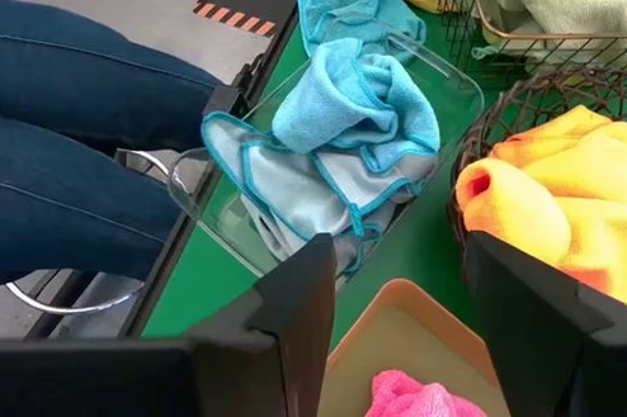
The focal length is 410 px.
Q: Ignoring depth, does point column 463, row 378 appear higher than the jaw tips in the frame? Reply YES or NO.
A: NO
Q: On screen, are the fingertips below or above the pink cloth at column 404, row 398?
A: Above
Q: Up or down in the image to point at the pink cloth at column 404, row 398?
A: Down
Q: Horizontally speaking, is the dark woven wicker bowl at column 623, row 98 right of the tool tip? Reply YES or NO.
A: YES
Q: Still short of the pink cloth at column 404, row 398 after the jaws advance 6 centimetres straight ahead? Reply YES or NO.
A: YES
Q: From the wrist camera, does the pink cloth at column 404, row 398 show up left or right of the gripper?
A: Right
